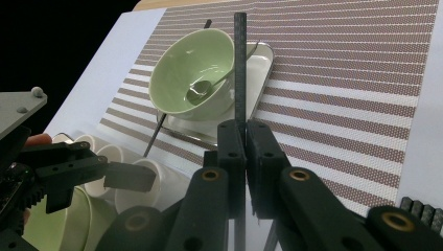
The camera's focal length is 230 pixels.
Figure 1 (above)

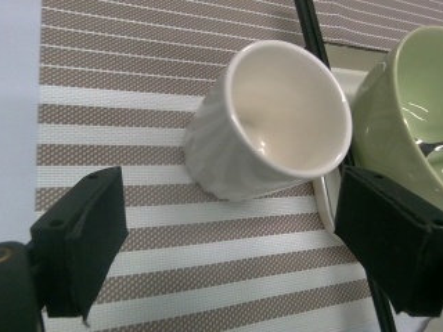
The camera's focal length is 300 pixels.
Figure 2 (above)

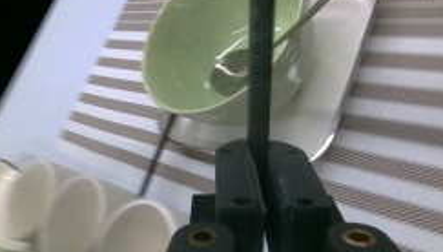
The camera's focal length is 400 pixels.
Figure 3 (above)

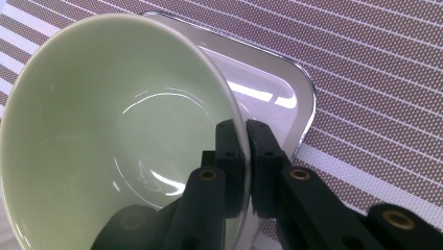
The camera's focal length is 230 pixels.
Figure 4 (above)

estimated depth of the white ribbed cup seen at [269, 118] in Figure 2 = 7 in
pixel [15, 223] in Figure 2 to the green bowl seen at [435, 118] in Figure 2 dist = 11 in
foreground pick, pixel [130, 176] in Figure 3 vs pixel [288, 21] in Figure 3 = pixel [288, 21] in Figure 3
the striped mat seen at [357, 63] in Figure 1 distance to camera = 10 in
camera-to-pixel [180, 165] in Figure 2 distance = 7 in
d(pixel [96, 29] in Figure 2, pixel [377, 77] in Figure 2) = 7 in
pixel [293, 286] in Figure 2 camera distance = 7 in
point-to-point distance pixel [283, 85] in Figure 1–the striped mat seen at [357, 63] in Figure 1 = 3 in
